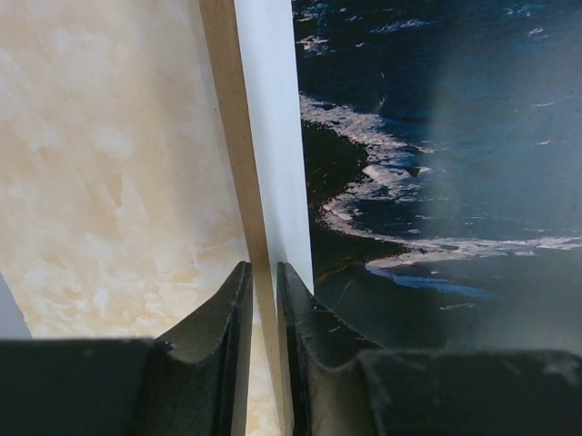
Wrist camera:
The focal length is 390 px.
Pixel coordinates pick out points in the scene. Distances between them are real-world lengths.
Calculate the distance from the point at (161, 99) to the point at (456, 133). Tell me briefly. It comes to 98 mm.
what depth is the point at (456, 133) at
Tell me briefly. Looks like 122 mm.
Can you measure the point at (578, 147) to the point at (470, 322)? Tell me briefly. Around 68 mm.
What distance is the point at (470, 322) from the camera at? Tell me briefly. Somewhere near 148 mm.
